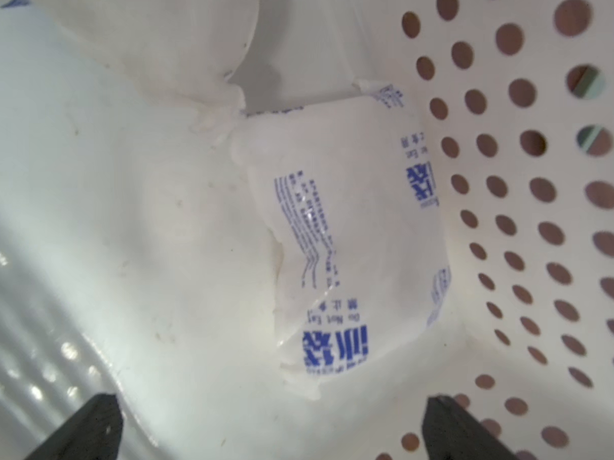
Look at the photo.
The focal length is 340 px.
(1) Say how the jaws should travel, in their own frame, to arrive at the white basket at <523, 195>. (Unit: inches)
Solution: right: 3.3, up: 1.6 and forward: 1.6
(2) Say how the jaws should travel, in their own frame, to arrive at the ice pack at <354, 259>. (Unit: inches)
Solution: right: 1.1, up: 0.8 and forward: 1.3
